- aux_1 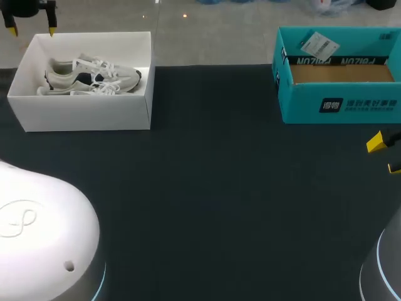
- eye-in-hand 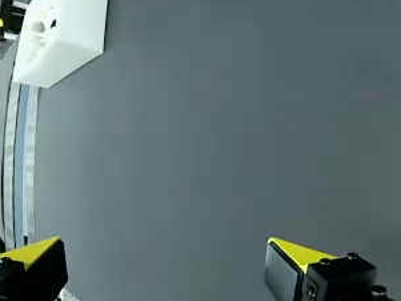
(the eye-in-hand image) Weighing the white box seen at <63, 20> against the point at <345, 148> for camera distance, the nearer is the point at <345, 148>.
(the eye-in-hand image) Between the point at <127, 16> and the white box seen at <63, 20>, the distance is 15.6cm.
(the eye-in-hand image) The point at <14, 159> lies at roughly 114.5cm from the camera.
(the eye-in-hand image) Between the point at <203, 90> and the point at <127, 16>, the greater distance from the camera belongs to the point at <127, 16>.
